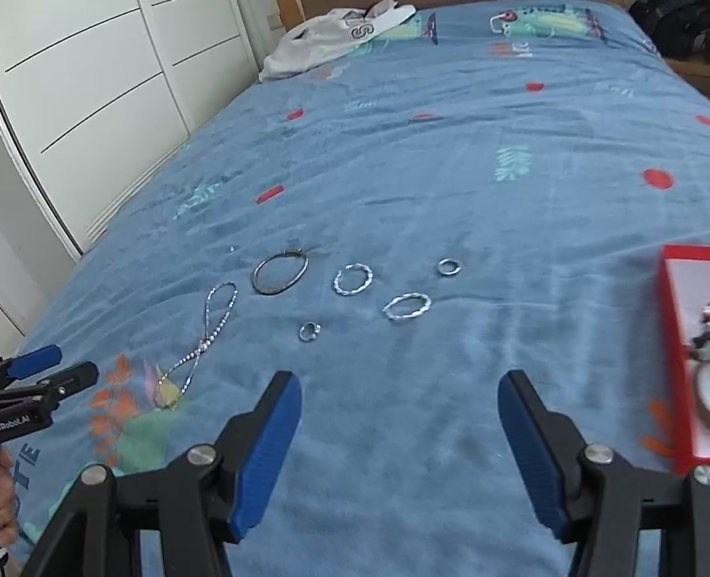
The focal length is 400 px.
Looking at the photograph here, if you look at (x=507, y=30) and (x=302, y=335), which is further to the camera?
(x=507, y=30)

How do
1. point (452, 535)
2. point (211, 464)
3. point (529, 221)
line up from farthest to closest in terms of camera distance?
point (529, 221)
point (452, 535)
point (211, 464)

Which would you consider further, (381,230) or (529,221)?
(381,230)

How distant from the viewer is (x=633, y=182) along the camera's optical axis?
0.379 m

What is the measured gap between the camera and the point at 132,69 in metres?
1.099

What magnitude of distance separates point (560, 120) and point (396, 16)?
3.116ft

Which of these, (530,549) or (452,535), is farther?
(452,535)

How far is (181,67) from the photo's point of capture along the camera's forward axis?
1326mm

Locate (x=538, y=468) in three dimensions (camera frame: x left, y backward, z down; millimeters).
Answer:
(-39, -74, 40)

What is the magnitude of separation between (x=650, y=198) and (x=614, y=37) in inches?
36.78

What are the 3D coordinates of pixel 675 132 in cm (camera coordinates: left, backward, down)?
(-50.4, -43.5, -24.8)

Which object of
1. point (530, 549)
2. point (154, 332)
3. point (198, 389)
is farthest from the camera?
point (154, 332)

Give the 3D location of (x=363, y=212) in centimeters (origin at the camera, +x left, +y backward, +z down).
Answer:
(-1.0, -46.6, -9.0)

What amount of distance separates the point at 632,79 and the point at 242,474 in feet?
3.155

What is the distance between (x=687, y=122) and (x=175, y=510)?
0.790 m

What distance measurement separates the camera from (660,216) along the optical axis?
1.071ft

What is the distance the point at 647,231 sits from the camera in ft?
1.048

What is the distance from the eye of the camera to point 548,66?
0.730 metres

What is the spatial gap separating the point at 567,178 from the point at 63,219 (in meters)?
1.272

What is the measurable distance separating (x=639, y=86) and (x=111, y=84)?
1.535 meters

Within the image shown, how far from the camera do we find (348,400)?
11.79 inches

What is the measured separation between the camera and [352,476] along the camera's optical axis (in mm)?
255

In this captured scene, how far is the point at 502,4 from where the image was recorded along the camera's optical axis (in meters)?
1.033
